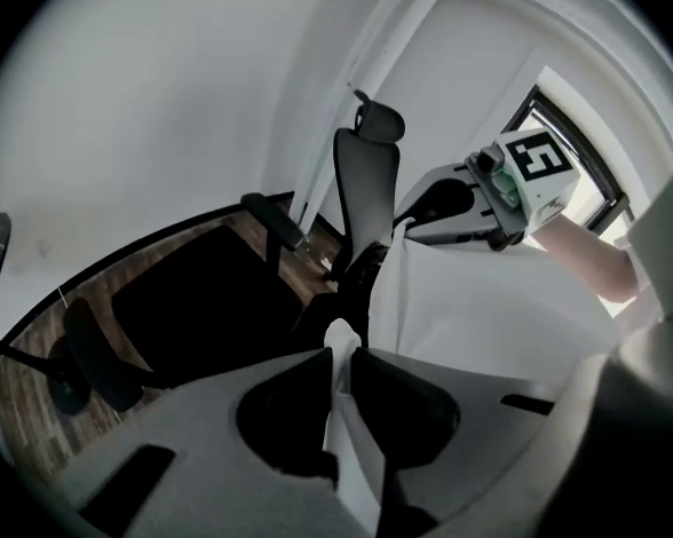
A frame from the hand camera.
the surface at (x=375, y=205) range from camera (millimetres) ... 726
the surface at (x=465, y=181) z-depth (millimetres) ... 147
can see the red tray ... False.
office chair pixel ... (x=363, y=190)
